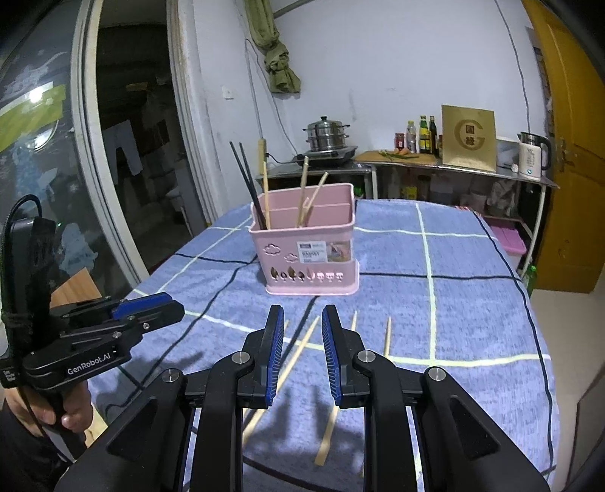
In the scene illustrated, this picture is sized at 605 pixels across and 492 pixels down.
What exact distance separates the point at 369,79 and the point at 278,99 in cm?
70.1

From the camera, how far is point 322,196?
0.363 m

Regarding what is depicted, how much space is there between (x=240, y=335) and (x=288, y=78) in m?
1.762

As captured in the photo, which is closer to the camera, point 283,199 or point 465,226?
point 283,199

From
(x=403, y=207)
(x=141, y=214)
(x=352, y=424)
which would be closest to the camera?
(x=352, y=424)

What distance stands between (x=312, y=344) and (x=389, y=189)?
1.390m

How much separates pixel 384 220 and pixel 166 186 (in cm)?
336.4

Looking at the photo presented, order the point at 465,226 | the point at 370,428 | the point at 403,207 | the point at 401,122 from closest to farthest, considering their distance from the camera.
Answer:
1. the point at 370,428
2. the point at 465,226
3. the point at 403,207
4. the point at 401,122

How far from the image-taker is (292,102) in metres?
1.535

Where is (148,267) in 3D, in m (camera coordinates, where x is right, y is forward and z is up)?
(-1.612, 2.071, -0.143)

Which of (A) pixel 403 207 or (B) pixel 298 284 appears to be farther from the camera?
(A) pixel 403 207

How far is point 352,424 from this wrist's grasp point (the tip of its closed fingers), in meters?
0.137

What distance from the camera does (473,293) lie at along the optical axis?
26.7cm

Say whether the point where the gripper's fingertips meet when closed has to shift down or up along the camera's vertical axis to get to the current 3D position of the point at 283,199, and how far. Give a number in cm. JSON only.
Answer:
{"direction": "up", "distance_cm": 12.7}

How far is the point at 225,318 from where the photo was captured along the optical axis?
12.92 inches

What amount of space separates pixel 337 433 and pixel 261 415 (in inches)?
3.05

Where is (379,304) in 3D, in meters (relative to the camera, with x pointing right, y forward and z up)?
(0.106, 0.297, -0.068)

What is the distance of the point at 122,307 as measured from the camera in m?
0.153

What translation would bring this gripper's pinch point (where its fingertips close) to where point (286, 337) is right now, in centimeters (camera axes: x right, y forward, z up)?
(-1.9, 15.2, -6.9)

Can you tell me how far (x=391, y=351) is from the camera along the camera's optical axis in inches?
9.18

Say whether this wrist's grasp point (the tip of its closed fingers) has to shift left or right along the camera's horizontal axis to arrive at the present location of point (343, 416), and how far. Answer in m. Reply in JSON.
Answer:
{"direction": "right", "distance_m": 0.039}

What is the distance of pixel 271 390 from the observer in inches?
2.72

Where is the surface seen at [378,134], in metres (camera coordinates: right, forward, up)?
(0.535, 1.391, 0.820)

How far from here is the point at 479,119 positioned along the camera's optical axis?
698 millimetres

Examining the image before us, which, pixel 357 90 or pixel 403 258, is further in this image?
pixel 357 90

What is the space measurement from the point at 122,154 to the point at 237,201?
1.982 metres

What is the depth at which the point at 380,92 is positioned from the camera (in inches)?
47.92
